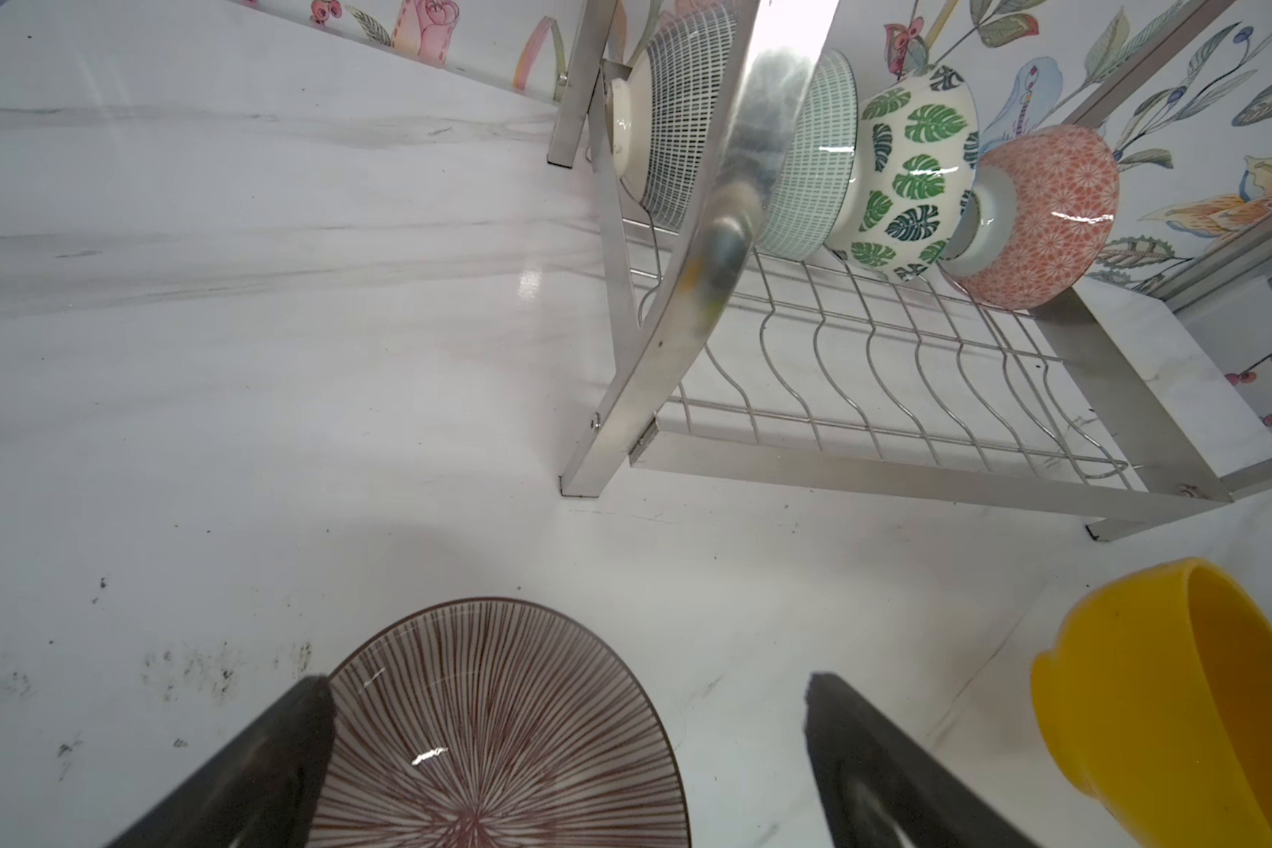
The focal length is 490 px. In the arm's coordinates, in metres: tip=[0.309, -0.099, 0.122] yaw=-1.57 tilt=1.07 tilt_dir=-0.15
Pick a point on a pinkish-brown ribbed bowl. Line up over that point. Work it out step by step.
Pinkish-brown ribbed bowl: pixel (499, 758)
Spot straight below the gripper: (494, 739)
Gap right in the picture: about 0.002 m
Gap up in the picture: about -0.006 m
Picture right, in the arm's axes = (cos(yaw), sin(yaw)) = (cos(-1.57), sin(-1.57)) = (0.001, -1.000)
Picture up, in the arm's axes = (-sin(yaw), cos(yaw)) = (1.000, 0.001)
Move = gap right * picture right + gap up * picture up = 0.002 * (0.001, -1.000) + (-0.006) * (1.000, 0.001) = (-0.006, -0.002) m
New position = tip + move = (0.309, -0.099) + (-0.006, -0.002) = (0.303, -0.101) m
Length of the move = sqrt((-0.006)^2 + (-0.002)^2) = 0.006 m
Lined up before the move (within 0.02 m)? 0.006 < 0.02, so yes
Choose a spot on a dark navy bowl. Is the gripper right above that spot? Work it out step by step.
Dark navy bowl: pixel (681, 114)
Spot straight below the gripper: (494, 739)
Gap right in the picture: about 0.064 m
Gap up in the picture: about 0.256 m
Picture right, in the arm's axes = (cos(yaw), sin(yaw)) = (cos(-1.57), sin(-1.57)) = (0.001, -1.000)
Picture up, in the arm's axes = (-sin(yaw), cos(yaw)) = (1.000, 0.001)
Move = gap right * picture right + gap up * picture up = 0.064 * (0.001, -1.000) + 0.256 * (1.000, 0.001) = (0.256, -0.064) m
New position = tip + move = (0.309, -0.099) + (0.256, -0.064) = (0.565, -0.163) m
Length of the move = sqrt(0.256^2 + (-0.064)^2) = 0.264 m
Lined up (within 0.02 m)? 0.264 >= 0.02, so no
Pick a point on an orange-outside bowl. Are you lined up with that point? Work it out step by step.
Orange-outside bowl: pixel (1046, 220)
Spot straight below the gripper: (494, 739)
Gap right in the picture: about 0.324 m
Gap up in the picture: about 0.266 m
Picture right, in the arm's axes = (cos(yaw), sin(yaw)) = (cos(-1.57), sin(-1.57)) = (0.001, -1.000)
Picture up, in the arm's axes = (-sin(yaw), cos(yaw)) = (1.000, 0.001)
Move = gap right * picture right + gap up * picture up = 0.324 * (0.001, -1.000) + 0.266 * (1.000, 0.001) = (0.266, -0.324) m
New position = tip + move = (0.309, -0.099) + (0.266, -0.324) = (0.575, -0.423) m
Length of the move = sqrt(0.266^2 + (-0.324)^2) = 0.419 m
Lined up (within 0.02 m)? 0.419 >= 0.02, so no
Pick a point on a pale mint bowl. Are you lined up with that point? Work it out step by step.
Pale mint bowl: pixel (814, 166)
Spot straight below the gripper: (494, 739)
Gap right in the picture: about 0.145 m
Gap up in the picture: about 0.251 m
Picture right, in the arm's axes = (cos(yaw), sin(yaw)) = (cos(-1.57), sin(-1.57)) = (0.001, -1.000)
Picture up, in the arm's axes = (-sin(yaw), cos(yaw)) = (1.000, 0.001)
Move = gap right * picture right + gap up * picture up = 0.145 * (0.001, -1.000) + 0.251 * (1.000, 0.001) = (0.251, -0.145) m
New position = tip + move = (0.309, -0.099) + (0.251, -0.145) = (0.560, -0.244) m
Length of the move = sqrt(0.251^2 + (-0.145)^2) = 0.290 m
Lined up (within 0.02 m)? 0.290 >= 0.02, so no
